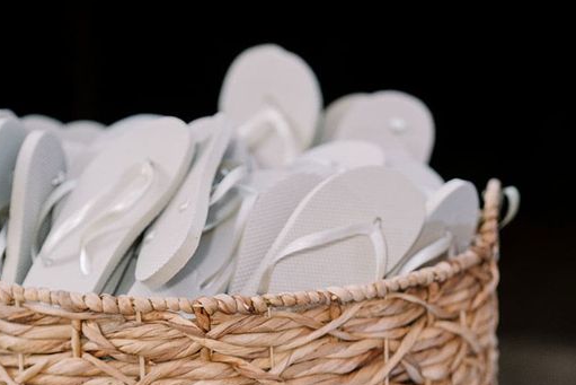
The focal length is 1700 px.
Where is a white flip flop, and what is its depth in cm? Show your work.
Location: (185, 206)
Edge pixels: (151, 285), (223, 115)
Span in the image = sqrt((223 - 151)^2 + (285 - 115)^2) = 185 px
Real span: about 13.9 cm
Depth = focal length * real span / span in the image = 1700 * 13.9 / 185 = 127.7 cm
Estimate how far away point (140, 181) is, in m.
1.340
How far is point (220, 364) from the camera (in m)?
1.212
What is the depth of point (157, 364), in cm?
121.3
